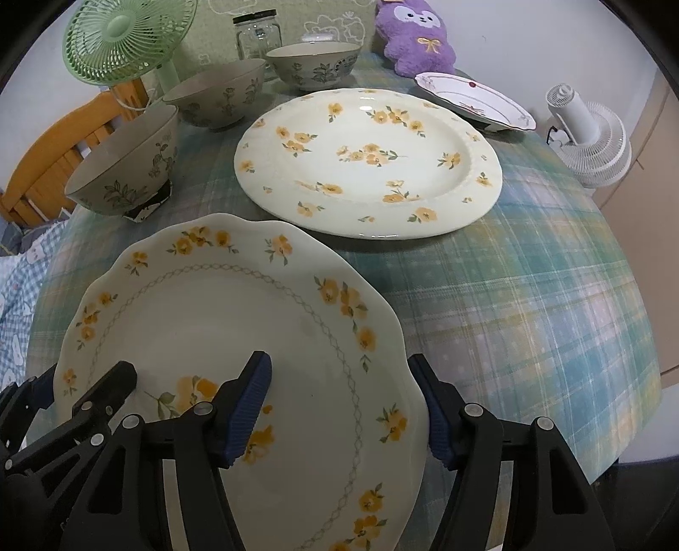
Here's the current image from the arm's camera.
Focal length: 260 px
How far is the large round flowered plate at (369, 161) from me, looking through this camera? Approx. 0.193 m.
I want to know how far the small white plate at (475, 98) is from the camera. Approx. 0.278 m.
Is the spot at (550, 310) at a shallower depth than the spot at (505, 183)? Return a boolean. True
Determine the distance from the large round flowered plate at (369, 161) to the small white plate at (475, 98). Approx. 0.279 m.
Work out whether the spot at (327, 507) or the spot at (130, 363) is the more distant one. The spot at (130, 363).
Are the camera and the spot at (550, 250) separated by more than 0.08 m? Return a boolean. True
